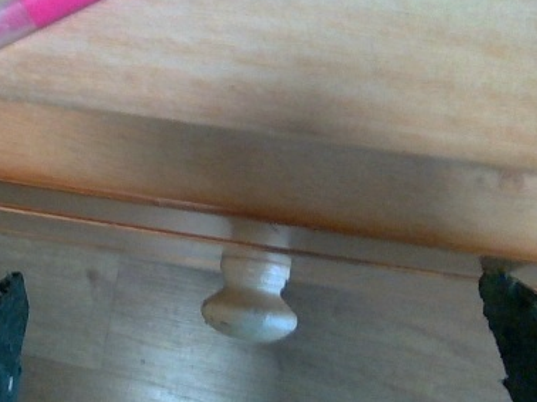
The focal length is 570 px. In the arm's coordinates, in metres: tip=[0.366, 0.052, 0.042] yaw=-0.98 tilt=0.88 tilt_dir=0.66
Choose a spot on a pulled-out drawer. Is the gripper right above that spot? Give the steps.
Pulled-out drawer: pixel (343, 174)
Going straight down, the gripper lands at: (244, 309)
Error right in the picture ≈ 0.015 m
Error up in the picture ≈ 0.014 m
Picture right, in the arm's axes = (cos(yaw), sin(yaw)) = (cos(-0.98), sin(-0.98)) = (0.557, -0.830)
Picture up, in the arm's axes = (-sin(yaw), cos(yaw)) = (0.830, 0.557)
Move = error right × picture right + error up × picture up = 0.015 × (0.557, -0.830) + 0.014 × (0.830, 0.557) = (0.020, -0.005) m
Target = tip + move = (0.366, 0.052) + (0.020, -0.005) = (0.386, 0.047) m
Length of the move = √(0.020² + (-0.005)²) = 0.021 m
Lined up (within 0.02 m)? 0.021 ≥ 0.02, so no
